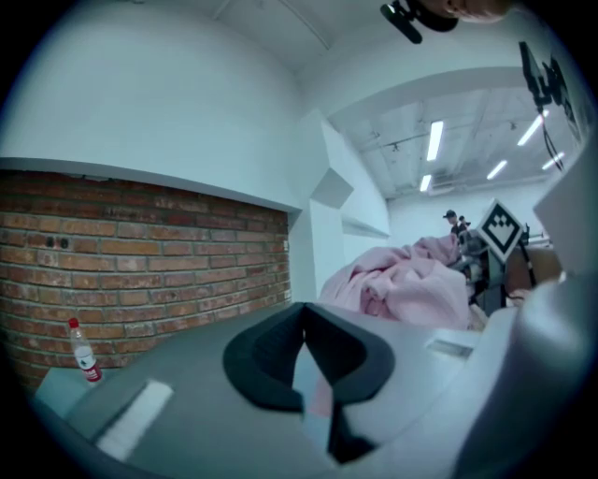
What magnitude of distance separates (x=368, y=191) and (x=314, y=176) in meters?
2.155

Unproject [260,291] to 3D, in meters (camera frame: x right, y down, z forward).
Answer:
(-0.217, 0.308, 0.706)

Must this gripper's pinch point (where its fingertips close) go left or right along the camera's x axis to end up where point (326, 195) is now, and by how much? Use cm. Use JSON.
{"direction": "right", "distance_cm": 16.4}

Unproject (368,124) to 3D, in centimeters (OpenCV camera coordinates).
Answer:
(111.5, -179.6, 183.6)

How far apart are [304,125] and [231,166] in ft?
2.286

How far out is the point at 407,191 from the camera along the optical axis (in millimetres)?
4290

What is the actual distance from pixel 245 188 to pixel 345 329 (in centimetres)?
61.7

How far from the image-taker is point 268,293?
29.29 inches

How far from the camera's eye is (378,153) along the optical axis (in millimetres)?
2553

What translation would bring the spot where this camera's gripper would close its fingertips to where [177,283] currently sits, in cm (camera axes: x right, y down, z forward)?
(-48.1, 13.4, 30.9)

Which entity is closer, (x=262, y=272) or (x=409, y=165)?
(x=262, y=272)

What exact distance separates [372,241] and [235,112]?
3.090 m

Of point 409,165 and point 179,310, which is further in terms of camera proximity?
point 409,165

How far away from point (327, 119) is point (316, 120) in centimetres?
15.0

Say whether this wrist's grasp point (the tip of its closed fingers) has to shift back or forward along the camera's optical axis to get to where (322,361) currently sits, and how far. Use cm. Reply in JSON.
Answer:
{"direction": "back", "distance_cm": 3.2}

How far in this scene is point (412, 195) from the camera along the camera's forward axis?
4217mm

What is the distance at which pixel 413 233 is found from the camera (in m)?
4.125

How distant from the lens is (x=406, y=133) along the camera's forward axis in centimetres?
188.2

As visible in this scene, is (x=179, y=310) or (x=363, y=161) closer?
(x=179, y=310)

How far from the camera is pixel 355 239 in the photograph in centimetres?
199.7

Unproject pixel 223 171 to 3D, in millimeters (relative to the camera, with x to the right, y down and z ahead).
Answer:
(-307, -249, 493)

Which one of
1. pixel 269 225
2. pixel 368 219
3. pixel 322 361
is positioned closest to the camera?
pixel 322 361

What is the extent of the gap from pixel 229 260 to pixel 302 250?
0.417 metres

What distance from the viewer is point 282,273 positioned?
33.30 inches

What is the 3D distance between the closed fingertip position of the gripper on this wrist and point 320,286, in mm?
736

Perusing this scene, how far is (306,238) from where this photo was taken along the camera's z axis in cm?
82.7

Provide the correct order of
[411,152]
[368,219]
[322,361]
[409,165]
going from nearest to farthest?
[322,361] < [368,219] < [411,152] < [409,165]
